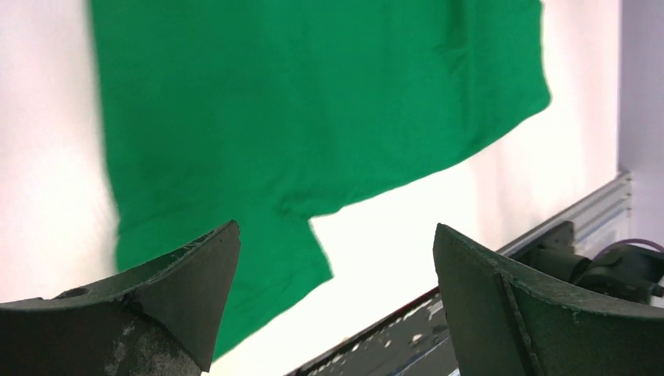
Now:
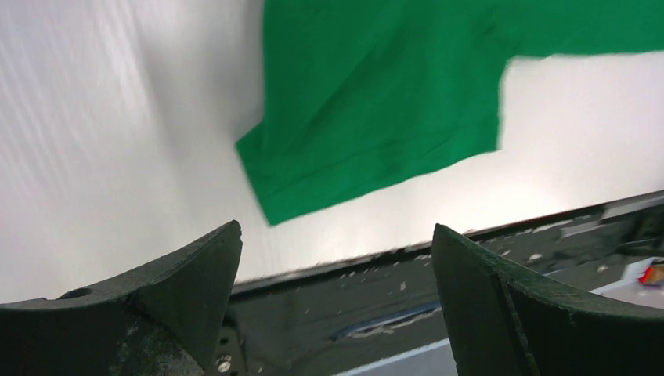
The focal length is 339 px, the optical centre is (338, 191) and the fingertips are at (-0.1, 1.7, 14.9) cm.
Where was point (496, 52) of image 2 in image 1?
[300, 220]
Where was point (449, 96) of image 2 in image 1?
[278, 256]
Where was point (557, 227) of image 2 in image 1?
[423, 308]
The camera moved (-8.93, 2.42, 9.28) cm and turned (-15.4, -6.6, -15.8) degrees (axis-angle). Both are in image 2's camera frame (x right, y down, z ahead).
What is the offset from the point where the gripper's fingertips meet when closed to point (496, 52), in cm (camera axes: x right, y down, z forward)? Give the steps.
In image 1: (300, 220)
Lens distortion: small
Without the rotation = (300, 220) rotated by (15.4, 6.6, 15.8) degrees = (345, 123)
Shift in x = 345 − 496 = -151 px
Pixels from centre = 345 − 338 = 7 px
Depth = (focal length × move right − pixels from centre × move ahead) ÷ shift = (339 × (-8.93) − 7 × 9.28) ÷ (-151) = (-3027.27 − 64.96) ÷ (-151) = -3092.23 ÷ (-151) = 20.5 cm
Right of the camera ≈ 9.7 cm
Down from the camera ≈ -8.5 cm
Offset = (right, down, depth) − fingertips = (9.7, -8.5, 20.5) − (-0.1, 1.7, 14.9) = (9.8, -10.2, 5.6) cm
Would closing now pinch that exact spot? no
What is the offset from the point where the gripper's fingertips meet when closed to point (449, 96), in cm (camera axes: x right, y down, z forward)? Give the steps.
In image 1: (278, 256)
Lens distortion: small
Without the rotation = (278, 256) rotated by (15.4, 6.6, 15.8) degrees = (315, 152)
Shift in x = 315 − 449 = -134 px
Pixels from centre = 315 − 338 = -23 px
Depth = (focal length × move right − pixels from centre × move ahead) ÷ shift = (339 × (-8.93) − (-23) × 9.28) ÷ (-134) = (-3027.27 − (-213.44)) ÷ (-134) = -2813.83 ÷ (-134) = 21.0 cm
Right of the camera = (x − centre x) × depth ÷ focal length = (449 − 338) × 21.0 ÷ 339 = 6.9 cm
Down from the camera = (y − centre y) × depth ÷ focal length = (96 − 191) × 21.0 ÷ 339 = -5.9 cm
Offset = (right, down, depth) − fingertips = (6.9, -5.9, 21.0) − (-0.1, 1.7, 14.9) = (7.0, -7.6, 6.1) cm
Would closing now pinch that exact spot? no
